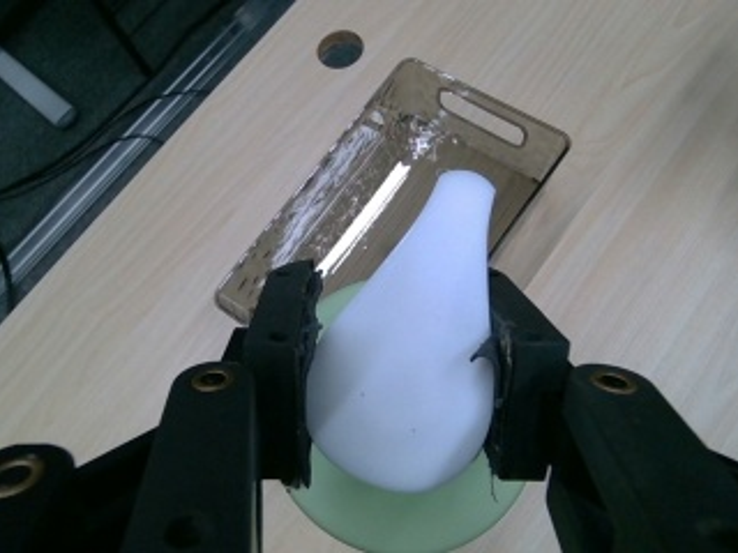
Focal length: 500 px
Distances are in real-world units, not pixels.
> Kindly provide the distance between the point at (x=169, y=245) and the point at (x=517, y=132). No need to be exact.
They're about 35 cm apart.
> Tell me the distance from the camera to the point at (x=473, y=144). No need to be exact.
It's roughly 47 cm from the lens.
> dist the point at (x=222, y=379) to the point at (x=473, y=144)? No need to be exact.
It's about 44 cm.
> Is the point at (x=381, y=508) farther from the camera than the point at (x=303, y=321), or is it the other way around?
That would be the point at (x=381, y=508).
